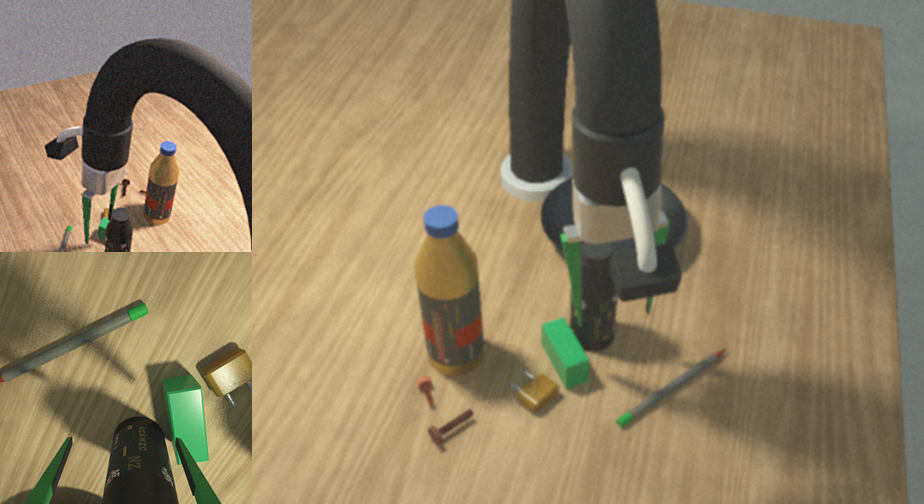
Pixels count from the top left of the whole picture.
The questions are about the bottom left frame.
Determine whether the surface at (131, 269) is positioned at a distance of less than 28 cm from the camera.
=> Yes.
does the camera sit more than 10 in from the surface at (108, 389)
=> No.
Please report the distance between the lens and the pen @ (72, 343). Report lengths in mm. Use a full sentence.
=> The pen @ (72, 343) is at a depth of 193 mm.
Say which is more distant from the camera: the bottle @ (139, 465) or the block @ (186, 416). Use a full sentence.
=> Seen from the camera, of the bottle @ (139, 465) and the block @ (186, 416) the further one is the block.
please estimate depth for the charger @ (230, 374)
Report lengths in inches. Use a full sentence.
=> The charger @ (230, 374) sits 7.4 in from the camera.
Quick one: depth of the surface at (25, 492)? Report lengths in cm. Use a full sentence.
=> The range from the camera to the surface at (25, 492) is 24.8 cm.
